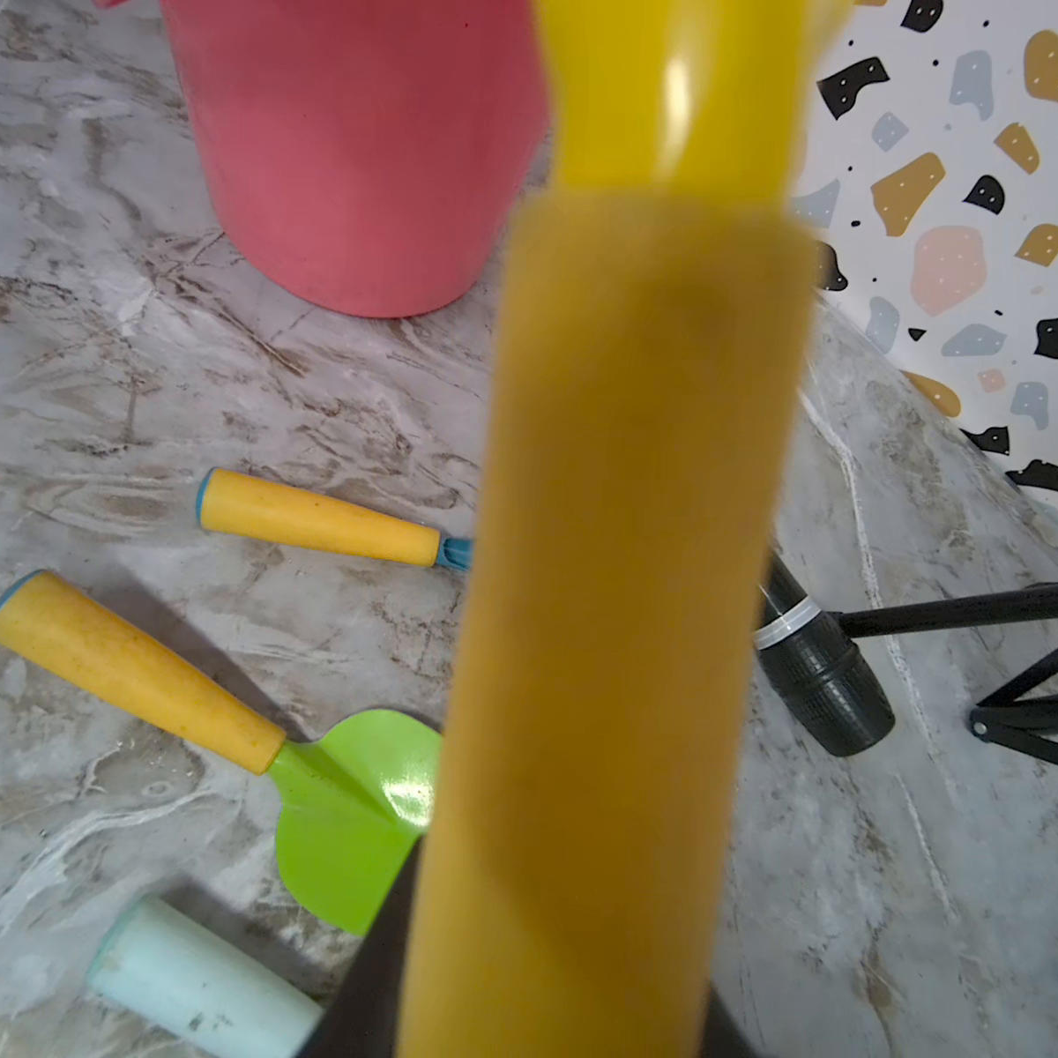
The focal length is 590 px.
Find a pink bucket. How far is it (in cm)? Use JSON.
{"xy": [367, 112], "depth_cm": 22.2}
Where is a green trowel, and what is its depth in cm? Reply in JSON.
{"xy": [355, 780], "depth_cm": 24.1}
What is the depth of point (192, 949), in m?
0.194
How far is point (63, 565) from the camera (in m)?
0.238
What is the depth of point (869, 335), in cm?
51.3
